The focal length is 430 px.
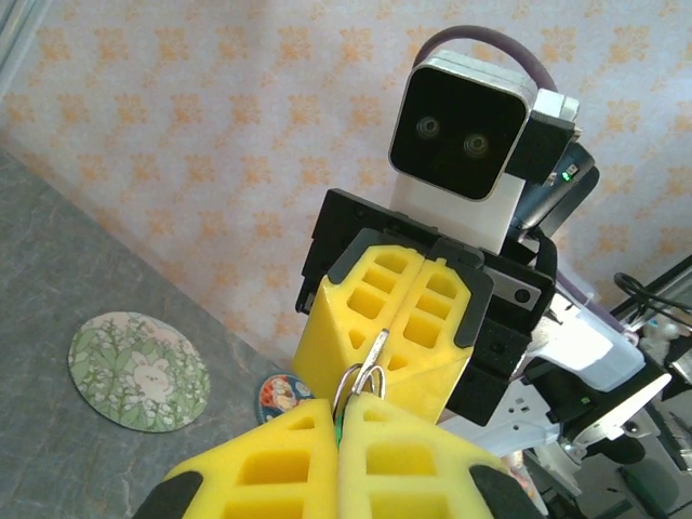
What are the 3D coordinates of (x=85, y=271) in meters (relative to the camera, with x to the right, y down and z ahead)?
(-0.352, 0.016, 0.582)

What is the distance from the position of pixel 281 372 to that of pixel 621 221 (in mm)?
606

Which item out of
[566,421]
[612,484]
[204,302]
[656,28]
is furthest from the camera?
[612,484]

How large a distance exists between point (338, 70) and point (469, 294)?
0.576 m

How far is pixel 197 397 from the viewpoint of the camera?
559 mm

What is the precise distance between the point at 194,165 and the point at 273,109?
0.163m

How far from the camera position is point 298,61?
0.633m

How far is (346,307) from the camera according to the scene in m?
0.124

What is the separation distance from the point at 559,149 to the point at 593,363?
0.990 feet

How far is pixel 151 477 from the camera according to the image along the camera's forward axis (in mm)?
443

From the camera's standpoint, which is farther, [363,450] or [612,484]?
[612,484]

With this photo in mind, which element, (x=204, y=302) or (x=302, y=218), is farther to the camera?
(x=204, y=302)

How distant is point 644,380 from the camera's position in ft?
1.274

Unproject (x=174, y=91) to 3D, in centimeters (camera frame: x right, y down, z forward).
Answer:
(-26.1, -26.5, 66.3)

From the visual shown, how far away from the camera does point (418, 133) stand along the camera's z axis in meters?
0.154

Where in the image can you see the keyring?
[366,381]

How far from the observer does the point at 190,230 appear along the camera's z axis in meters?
0.739

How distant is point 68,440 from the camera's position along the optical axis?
1.350 feet
